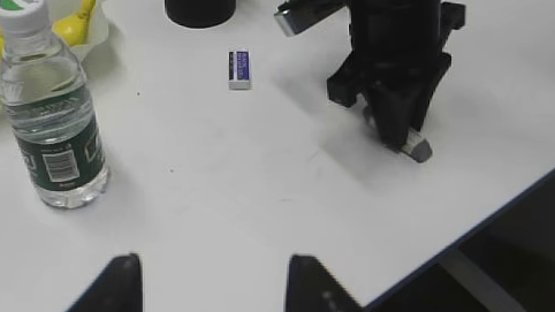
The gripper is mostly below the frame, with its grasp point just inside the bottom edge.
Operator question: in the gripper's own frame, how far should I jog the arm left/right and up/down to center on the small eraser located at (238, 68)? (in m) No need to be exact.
You'd move 0.03m to the right and 0.05m down.
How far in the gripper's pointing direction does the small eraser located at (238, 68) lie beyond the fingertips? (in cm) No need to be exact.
Something like 43cm.
